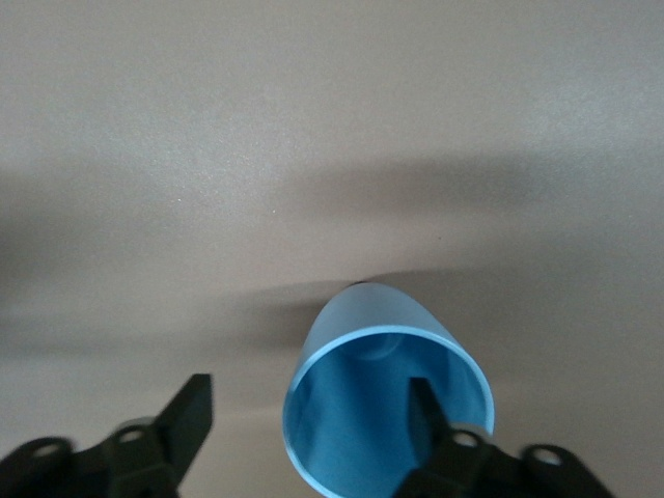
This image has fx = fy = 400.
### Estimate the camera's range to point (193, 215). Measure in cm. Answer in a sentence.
The estimated depth of point (193, 215) from the camera is 23.8 centimeters.

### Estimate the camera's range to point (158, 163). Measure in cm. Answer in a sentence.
The estimated depth of point (158, 163) from the camera is 23.2 centimeters.

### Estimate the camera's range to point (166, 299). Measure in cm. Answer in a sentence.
The estimated depth of point (166, 299) from the camera is 24.9 centimeters.

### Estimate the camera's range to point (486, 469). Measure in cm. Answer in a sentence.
The estimated depth of point (486, 469) from the camera is 10.2 centimeters.

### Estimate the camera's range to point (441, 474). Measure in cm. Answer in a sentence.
The estimated depth of point (441, 474) from the camera is 9.1 centimeters.

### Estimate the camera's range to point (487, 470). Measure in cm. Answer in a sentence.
The estimated depth of point (487, 470) from the camera is 10.2 centimeters.

